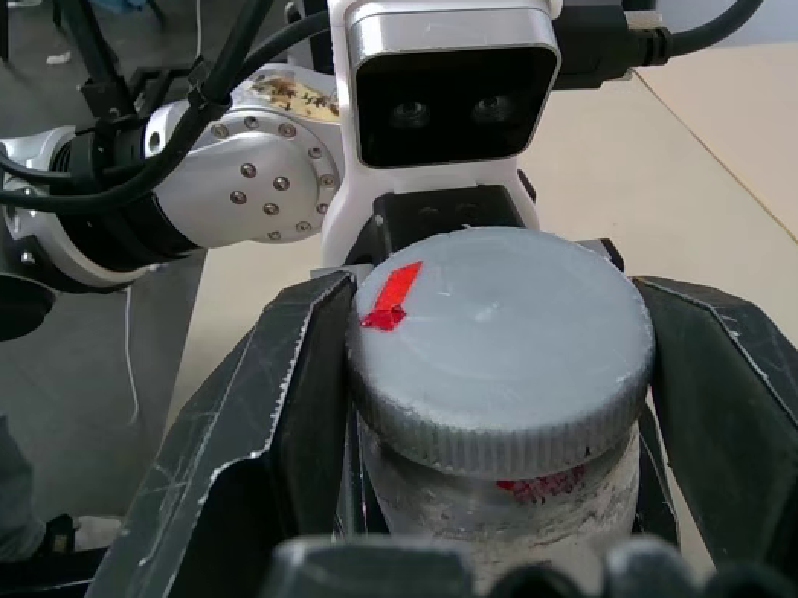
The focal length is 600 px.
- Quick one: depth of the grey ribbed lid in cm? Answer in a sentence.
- From the lens, the grey ribbed lid is about 8.5cm away.
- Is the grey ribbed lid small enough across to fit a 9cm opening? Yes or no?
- Yes
